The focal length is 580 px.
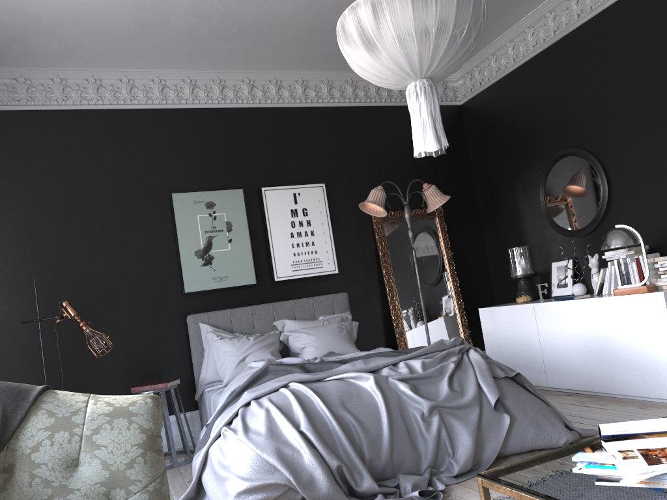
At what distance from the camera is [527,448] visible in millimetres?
3783

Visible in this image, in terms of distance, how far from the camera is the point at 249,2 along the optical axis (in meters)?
5.08

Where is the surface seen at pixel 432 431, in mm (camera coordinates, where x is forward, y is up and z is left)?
(3620, -1065, -623)

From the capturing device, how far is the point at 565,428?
12.7 ft

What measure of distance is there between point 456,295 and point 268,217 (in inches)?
97.7

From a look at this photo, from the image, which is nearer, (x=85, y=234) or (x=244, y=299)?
(x=85, y=234)

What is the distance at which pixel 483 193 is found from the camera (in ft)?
24.2

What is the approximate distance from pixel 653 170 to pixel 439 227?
2.57 m

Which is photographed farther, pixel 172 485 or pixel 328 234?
pixel 328 234

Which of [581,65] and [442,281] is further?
[442,281]

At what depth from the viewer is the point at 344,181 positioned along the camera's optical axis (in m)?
6.84

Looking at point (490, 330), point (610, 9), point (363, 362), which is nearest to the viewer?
point (363, 362)

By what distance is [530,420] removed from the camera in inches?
151

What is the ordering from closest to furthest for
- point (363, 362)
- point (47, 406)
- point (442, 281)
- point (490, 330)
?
point (47, 406), point (363, 362), point (490, 330), point (442, 281)

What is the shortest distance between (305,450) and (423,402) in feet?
2.79

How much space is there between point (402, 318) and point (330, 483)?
368cm

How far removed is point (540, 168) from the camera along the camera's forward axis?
6411 mm

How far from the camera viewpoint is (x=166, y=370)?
5.84 m

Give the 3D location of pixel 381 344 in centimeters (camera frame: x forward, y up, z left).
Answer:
(674, -97, -56)

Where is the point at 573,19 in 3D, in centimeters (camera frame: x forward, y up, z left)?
(572, 239, -238)

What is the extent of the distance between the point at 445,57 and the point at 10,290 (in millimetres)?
4595

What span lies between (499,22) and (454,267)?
281 centimetres

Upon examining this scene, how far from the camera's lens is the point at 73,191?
574cm
